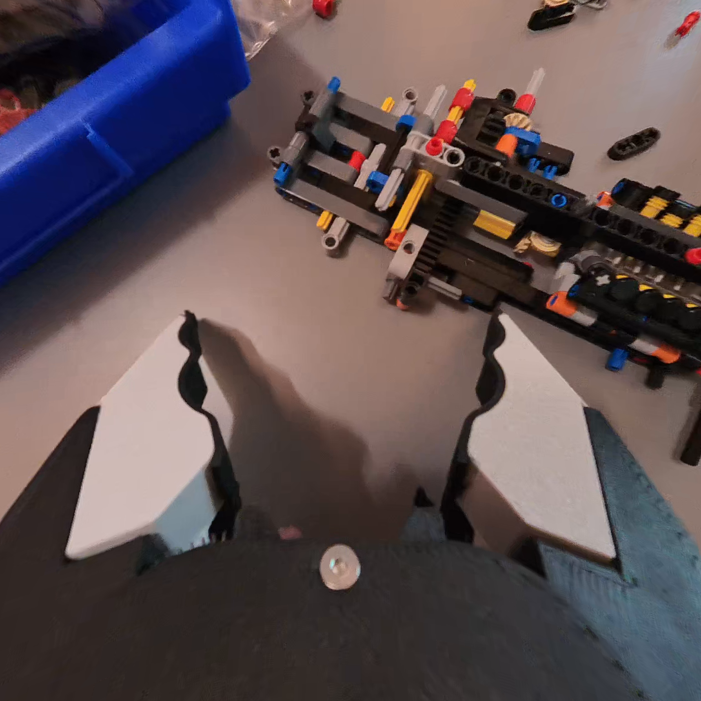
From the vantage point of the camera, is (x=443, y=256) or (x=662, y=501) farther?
(x=443, y=256)

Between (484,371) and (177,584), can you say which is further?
(484,371)

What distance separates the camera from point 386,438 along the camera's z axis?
0.140 meters

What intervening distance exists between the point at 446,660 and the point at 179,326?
0.109m

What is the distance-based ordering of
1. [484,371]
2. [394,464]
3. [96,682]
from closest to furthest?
1. [96,682]
2. [484,371]
3. [394,464]

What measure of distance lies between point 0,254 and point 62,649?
0.142 metres

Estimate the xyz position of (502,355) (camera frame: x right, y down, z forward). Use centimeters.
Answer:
(4.6, 0.1, 10.1)

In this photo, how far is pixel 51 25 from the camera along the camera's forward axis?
0.349ft

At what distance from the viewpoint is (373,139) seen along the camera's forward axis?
0.149 m

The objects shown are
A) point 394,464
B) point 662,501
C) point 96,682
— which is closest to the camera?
point 96,682

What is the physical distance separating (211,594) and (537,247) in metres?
0.155

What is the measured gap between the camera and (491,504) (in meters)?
0.065

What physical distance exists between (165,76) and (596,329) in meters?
0.186

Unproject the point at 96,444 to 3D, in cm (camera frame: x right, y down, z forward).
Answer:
(-5.6, 2.0, 7.2)

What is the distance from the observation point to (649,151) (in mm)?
157

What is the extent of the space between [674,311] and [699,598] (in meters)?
0.099

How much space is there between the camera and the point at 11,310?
0.481 feet

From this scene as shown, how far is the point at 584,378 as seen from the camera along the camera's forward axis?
143mm

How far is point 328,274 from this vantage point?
150mm

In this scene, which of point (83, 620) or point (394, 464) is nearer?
point (83, 620)

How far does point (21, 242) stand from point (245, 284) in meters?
0.083

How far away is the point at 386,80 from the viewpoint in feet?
0.534

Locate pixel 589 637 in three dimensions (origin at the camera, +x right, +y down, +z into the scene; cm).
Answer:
(3.1, 3.7, 4.5)
